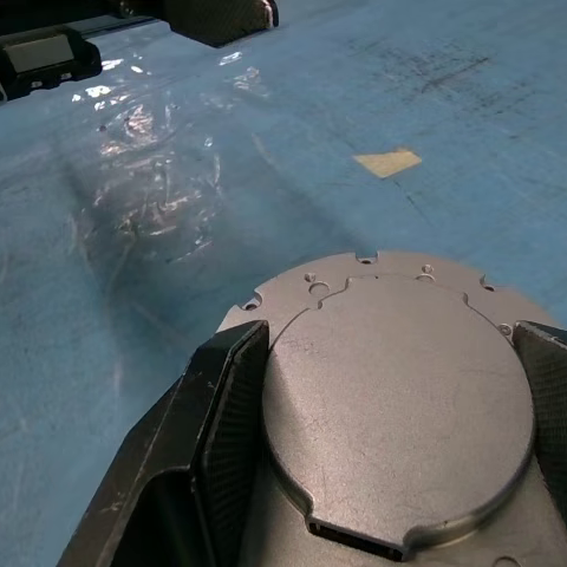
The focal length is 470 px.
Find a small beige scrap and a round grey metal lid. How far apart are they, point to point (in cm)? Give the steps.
Small beige scrap: at (382, 164), depth ≈ 23.6 cm
Round grey metal lid: at (397, 404), depth ≈ 8.7 cm
Difference in the image plane ≈ 8.4 cm
Depth difference = 23.6 - 8.7 = 14.9 cm
Distance = √(difference in the image plane² + depth difference²) = √(8.4² + 14.9²) = 17.1 cm
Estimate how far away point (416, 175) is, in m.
0.225
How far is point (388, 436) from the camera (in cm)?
8.3
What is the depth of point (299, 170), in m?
0.246
